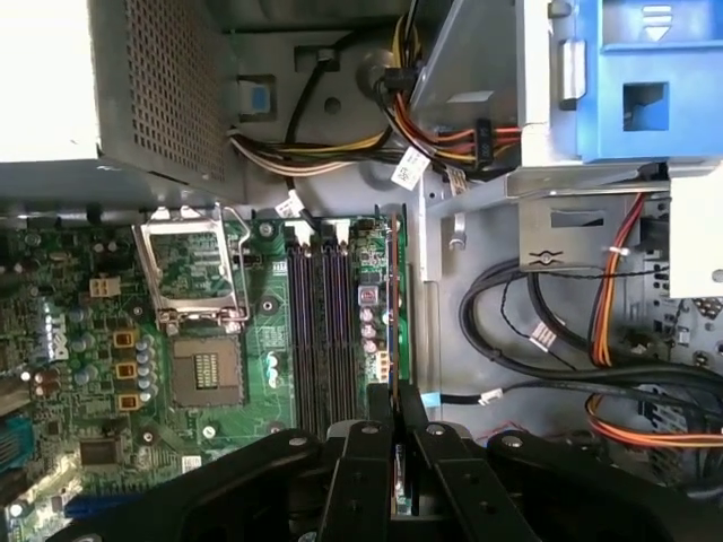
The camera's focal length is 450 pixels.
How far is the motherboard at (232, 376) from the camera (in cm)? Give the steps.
Actual size ~ 22.6 cm
Opposite edges: (20, 385), (408, 369)
Size in the image = sqrt((408 - 20)**2 + (385 - 369)**2) = 388 px
Depth = focal length * actual size / size in the image = 450 * 22.6 / 388 = 26.2 cm
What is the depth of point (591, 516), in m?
0.09
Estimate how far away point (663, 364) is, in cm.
22.7
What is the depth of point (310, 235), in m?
0.24
